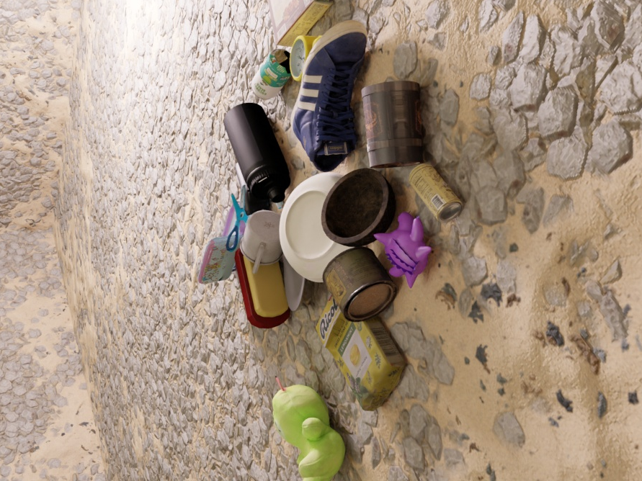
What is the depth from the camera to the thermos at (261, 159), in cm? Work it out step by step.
Opposite edges: (239, 104), (277, 202)
Physical span parallel to the image plane ≈ 20.2 cm
Span in the image = √((277 − 239)² + (202 − 104)²) = 105 px
Focal length ≈ 660 px
Depth = focal length × physical span ÷ span in the image = 660 × 20.2 ÷ 105 = 127.0 cm
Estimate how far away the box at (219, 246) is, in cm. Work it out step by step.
Opposite edges: (233, 194), (208, 283)
Physical span parallel to the image plane ≈ 19.6 cm
Span in the image = √((233 − 208)² + (283 − 194)²) = 92 px
Depth = focal length × physical span ÷ span in the image = 660 × 19.6 ÷ 92 = 140.6 cm
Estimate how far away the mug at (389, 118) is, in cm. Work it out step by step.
Opposite edges: (392, 81), (392, 167)
Physical span parallel to the image plane ≈ 12.1 cm
Span in the image = 167 − 81 = 86 px
Depth = focal length × physical span ÷ span in the image = 660 × 12.1 ÷ 86 = 92.9 cm
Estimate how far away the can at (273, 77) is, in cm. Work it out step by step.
Opposite edges: (288, 52), (257, 97)
Physical span parallel to the image plane ≈ 10.2 cm
Span in the image = √((288 − 257)² + (97 − 52)²) = 55 px
Depth = focal length × physical span ÷ span in the image = 660 × 10.2 ÷ 55 = 122.4 cm
